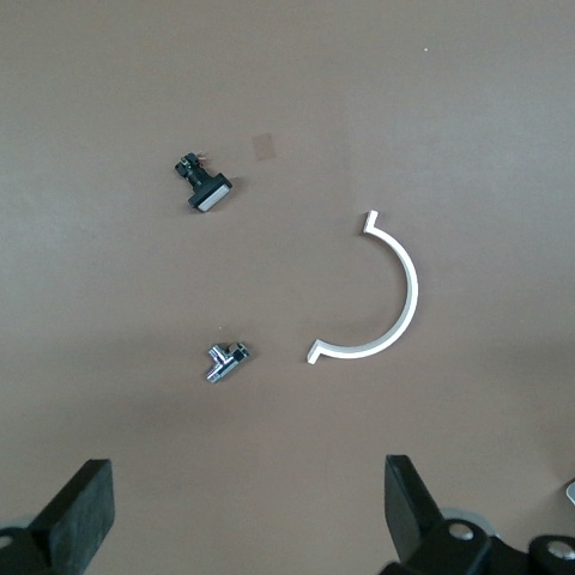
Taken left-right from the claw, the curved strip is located 57 millimetres to the right.
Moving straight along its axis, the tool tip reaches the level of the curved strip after 391 millimetres.
